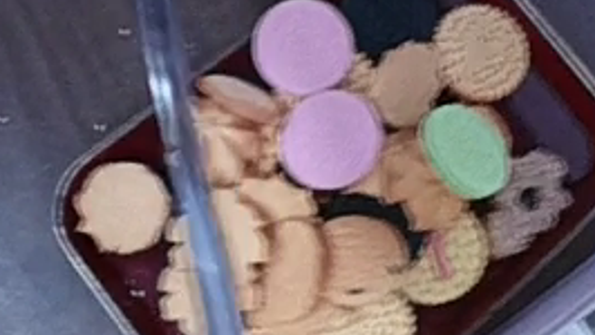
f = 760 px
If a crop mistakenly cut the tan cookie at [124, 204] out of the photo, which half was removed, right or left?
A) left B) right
A
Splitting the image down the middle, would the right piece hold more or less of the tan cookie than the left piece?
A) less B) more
A
